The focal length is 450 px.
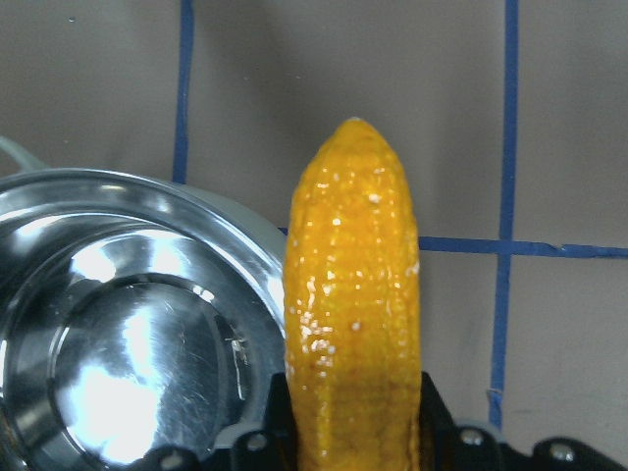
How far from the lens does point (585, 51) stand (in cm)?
33.3

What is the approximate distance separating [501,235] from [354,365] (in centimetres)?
24.0

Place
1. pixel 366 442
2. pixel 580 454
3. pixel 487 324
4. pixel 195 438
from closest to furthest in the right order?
pixel 580 454, pixel 366 442, pixel 195 438, pixel 487 324

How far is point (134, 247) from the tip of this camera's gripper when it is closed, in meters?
0.18

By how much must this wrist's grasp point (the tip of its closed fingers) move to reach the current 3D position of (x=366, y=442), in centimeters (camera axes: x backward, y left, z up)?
(3.0, -0.3, 0.0)

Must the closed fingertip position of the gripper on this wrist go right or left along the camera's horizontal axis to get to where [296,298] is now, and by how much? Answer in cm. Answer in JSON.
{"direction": "left", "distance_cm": 1.8}

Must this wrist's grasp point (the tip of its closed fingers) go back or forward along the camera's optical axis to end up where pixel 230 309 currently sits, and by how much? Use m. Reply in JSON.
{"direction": "forward", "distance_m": 0.130}

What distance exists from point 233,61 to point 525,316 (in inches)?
11.26

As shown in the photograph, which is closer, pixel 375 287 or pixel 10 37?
pixel 375 287

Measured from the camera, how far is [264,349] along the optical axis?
0.28 metres

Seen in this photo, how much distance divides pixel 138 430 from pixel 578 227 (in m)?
0.34

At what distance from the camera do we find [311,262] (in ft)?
0.44

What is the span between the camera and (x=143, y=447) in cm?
29.3

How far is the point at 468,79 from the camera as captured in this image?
0.33 m

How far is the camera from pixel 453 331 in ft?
1.09

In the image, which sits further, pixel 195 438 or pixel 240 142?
pixel 240 142

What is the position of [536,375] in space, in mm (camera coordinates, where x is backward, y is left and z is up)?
(-331, -158, -105)

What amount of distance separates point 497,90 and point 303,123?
0.14m

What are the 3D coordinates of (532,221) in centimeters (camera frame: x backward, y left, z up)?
(-33.2, -15.6, 0.8)

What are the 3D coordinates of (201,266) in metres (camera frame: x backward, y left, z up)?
(-0.282, 0.074, -0.021)

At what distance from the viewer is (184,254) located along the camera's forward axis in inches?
11.03

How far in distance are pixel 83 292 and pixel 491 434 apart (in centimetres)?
26.0

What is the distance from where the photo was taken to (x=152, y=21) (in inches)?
13.27

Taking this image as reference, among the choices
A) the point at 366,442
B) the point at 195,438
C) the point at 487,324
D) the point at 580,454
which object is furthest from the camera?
the point at 487,324

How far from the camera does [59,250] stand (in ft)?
0.86

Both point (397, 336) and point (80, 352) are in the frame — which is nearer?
point (397, 336)

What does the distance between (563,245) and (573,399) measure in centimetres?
11.3
